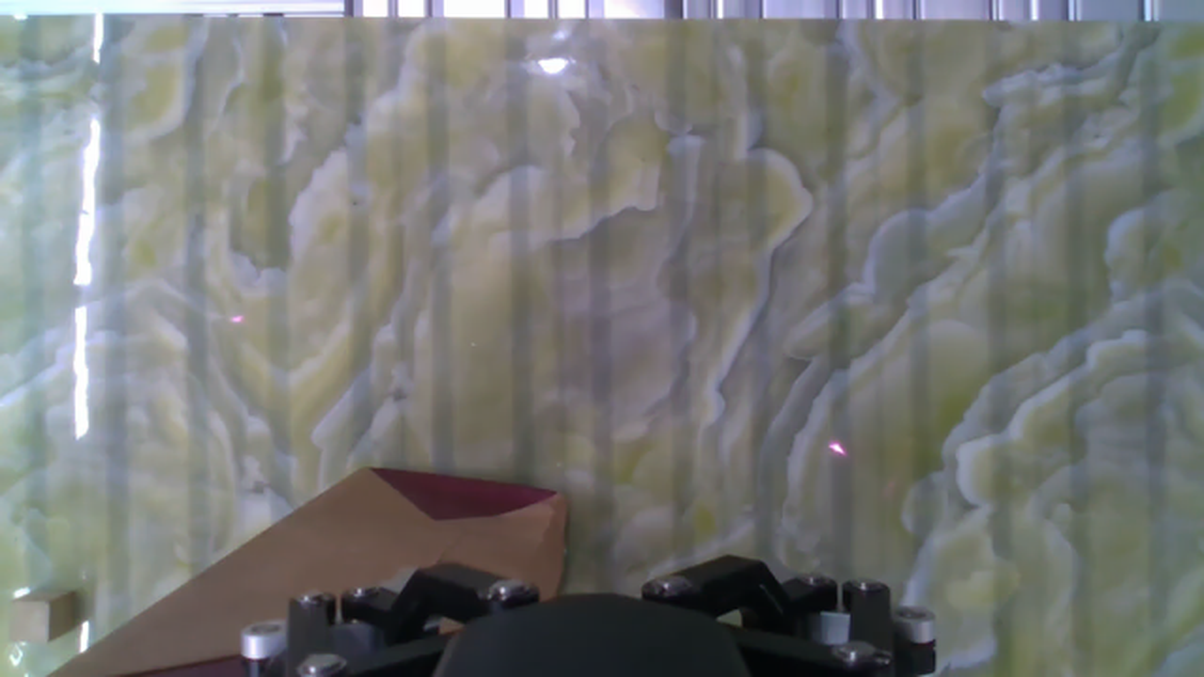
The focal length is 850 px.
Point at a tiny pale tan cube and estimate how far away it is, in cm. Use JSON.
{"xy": [44, 617], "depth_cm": 40.8}
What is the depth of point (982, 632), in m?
0.429
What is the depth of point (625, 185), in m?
0.426
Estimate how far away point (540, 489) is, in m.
0.415
